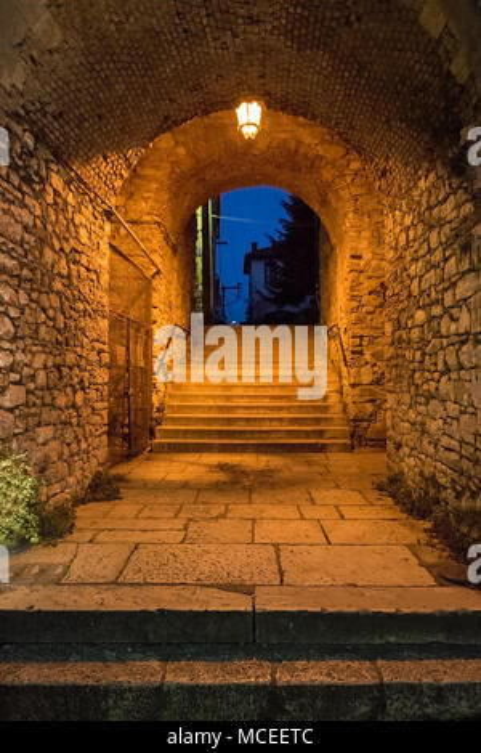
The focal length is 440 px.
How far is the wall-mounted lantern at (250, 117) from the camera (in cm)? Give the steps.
Opposite edges: (248, 101), (248, 139)
Physical size ≈ 39.8 cm
Apparent size = 139 − 101 = 38 px
Depth = focal length × physical size / apparent size = 440 × 39.8 / 38 = 460.8 cm
